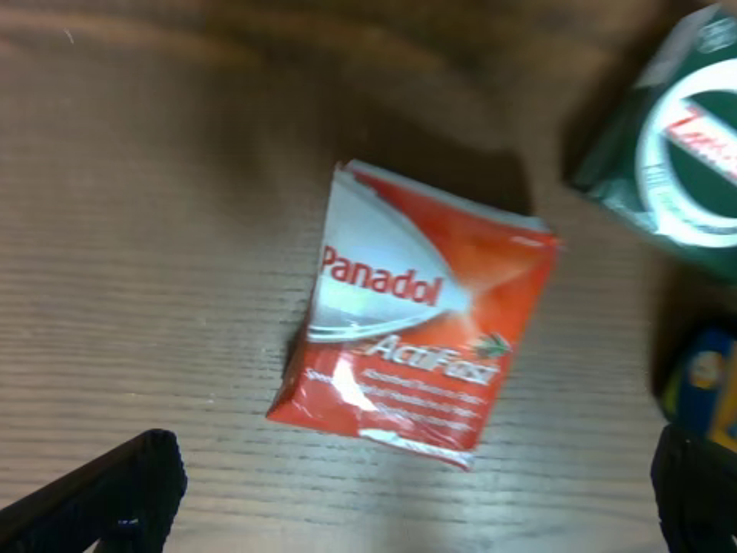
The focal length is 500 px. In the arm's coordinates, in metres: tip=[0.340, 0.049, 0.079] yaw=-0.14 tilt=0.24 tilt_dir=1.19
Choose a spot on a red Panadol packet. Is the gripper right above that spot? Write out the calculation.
Red Panadol packet: pixel (435, 269)
Where the gripper would land: (390, 347)
Offset right in the picture ≈ 0.013 m
Offset up in the picture ≈ 0.024 m
Picture right, in the arm's axes = (cos(yaw), sin(yaw)) = (cos(-0.14), sin(-0.14)) = (0.990, -0.140)
Picture up, in the arm's axes = (-sin(yaw), cos(yaw)) = (0.140, 0.990)
Move = offset right × picture right + offset up × picture up = 0.013 × (0.990, -0.140) + 0.024 × (0.140, 0.990) = (0.016, 0.022) m
Target = tip + move = (0.340, 0.049) + (0.016, 0.022) = (0.356, 0.071) m
Distance to move = √(0.016² + 0.022²) = 0.027 m
Lined up (within 0.02 m)? 0.027 ≥ 0.02, so no
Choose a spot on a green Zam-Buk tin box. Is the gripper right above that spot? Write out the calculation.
Green Zam-Buk tin box: pixel (717, 145)
Where the gripper would land: (390, 347)
Offset right in the picture ≈ 0.100 m
Offset up in the picture ≈ 0.060 m
Picture right, in the arm's axes = (cos(yaw), sin(yaw)) = (cos(-0.14), sin(-0.14)) = (0.990, -0.140)
Picture up, in the arm's axes = (-sin(yaw), cos(yaw)) = (0.140, 0.990)
Move = offset right × picture right + offset up × picture up = 0.100 × (0.990, -0.140) + 0.060 × (0.140, 0.990) = (0.107, 0.045) m
Target = tip + move = (0.340, 0.049) + (0.107, 0.045) = (0.447, 0.094) m
Distance to move = √(0.107² + 0.045²) = 0.116 m
Lined up (within 0.02 m)? 0.116 ≥ 0.02, so no
